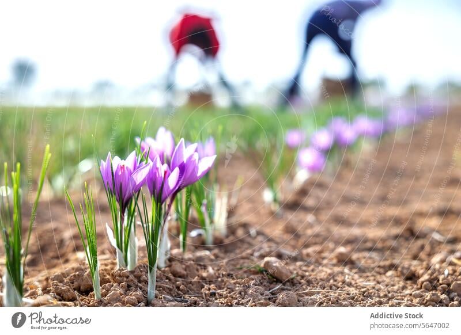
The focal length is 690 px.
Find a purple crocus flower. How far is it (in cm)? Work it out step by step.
Position in the image: (124, 176)
Edges: (117, 156), (127, 204)
Apparent size = √((127 - 117)² + (204 - 156)²) = 49 px
Actual size ≈ 4.0 cm
Distance from the camera = focal length × actual size / apparent size = 690 × 4.0 / 49 = 56.3 cm
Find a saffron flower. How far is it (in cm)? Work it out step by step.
Position in the image: (164, 201)
Edges: (148, 302), (182, 139)
Apparent size = √((182 - 148)² + (302 - 139)²) = 167 px
Actual size ≈ 13.9 cm
Distance from the camera = focal length × actual size / apparent size = 690 × 13.9 / 167 = 57.4 cm
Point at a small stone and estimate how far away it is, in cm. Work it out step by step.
Position in the image: (276, 269)
Edges: (264, 259), (289, 278)
Apparent size = √((289 - 264)² + (278 - 259)²) = 31 px
Actual size ≈ 2.9 cm
Distance from the camera = focal length × actual size / apparent size = 690 × 2.9 / 31 = 64.5 cm
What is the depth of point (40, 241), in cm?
74.5
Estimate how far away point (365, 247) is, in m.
0.753
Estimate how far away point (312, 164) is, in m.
0.939
